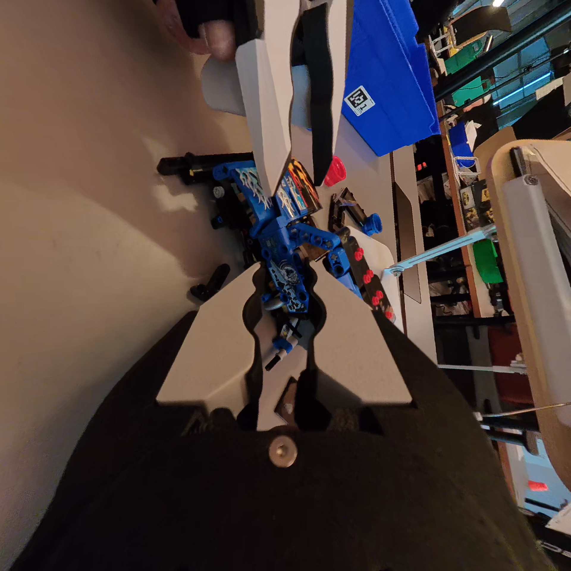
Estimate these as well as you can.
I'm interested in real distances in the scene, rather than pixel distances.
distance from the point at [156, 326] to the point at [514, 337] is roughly 142.5 cm
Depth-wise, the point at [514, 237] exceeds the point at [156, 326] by 7.9 cm.
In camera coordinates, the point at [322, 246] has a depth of 14.3 cm.
